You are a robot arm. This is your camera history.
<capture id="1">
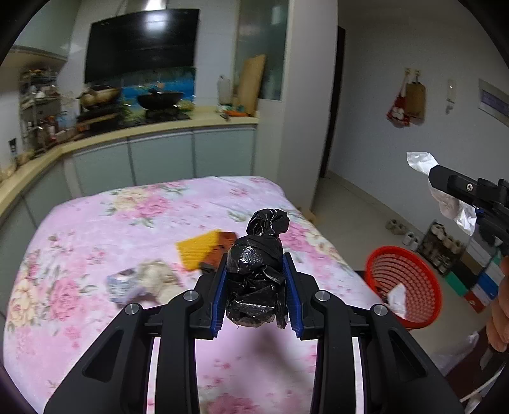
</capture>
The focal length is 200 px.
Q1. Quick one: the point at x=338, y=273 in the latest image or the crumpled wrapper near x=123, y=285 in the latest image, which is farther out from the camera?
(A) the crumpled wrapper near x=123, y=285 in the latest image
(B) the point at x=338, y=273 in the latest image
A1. (B) the point at x=338, y=273 in the latest image

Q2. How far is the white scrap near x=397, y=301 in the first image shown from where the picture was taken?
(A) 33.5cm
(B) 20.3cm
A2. (A) 33.5cm

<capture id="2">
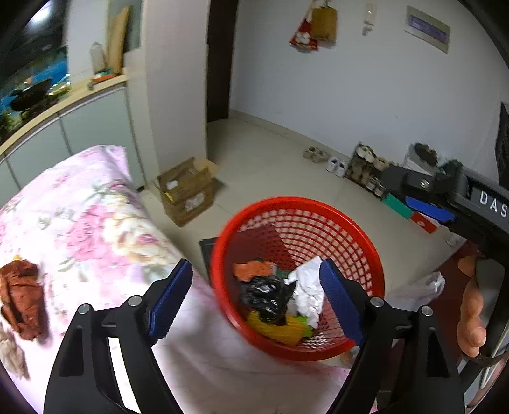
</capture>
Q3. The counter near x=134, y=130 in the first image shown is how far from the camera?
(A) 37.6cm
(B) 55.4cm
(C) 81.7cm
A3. (C) 81.7cm

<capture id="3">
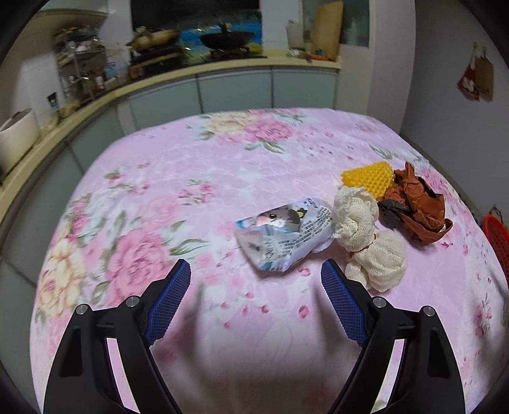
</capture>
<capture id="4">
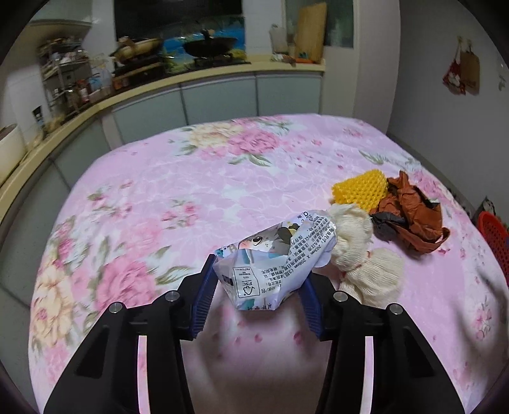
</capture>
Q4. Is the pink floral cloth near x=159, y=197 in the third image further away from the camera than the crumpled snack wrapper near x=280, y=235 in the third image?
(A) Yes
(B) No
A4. (A) Yes

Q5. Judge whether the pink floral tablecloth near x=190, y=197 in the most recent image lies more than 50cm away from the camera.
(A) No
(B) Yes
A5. (A) No

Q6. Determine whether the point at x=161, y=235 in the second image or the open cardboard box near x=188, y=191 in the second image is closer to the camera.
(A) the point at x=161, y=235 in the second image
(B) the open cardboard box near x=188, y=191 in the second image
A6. (A) the point at x=161, y=235 in the second image

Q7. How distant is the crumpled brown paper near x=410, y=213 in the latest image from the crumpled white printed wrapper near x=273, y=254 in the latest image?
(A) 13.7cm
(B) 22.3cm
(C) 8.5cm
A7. (A) 13.7cm

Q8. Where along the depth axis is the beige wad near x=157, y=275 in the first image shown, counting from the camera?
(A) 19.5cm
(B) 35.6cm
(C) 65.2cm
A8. (A) 19.5cm

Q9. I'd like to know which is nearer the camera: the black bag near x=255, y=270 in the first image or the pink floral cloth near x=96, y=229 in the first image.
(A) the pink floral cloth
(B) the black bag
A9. (B) the black bag

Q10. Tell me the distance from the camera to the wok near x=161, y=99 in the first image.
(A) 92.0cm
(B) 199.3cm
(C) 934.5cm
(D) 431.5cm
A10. (A) 92.0cm

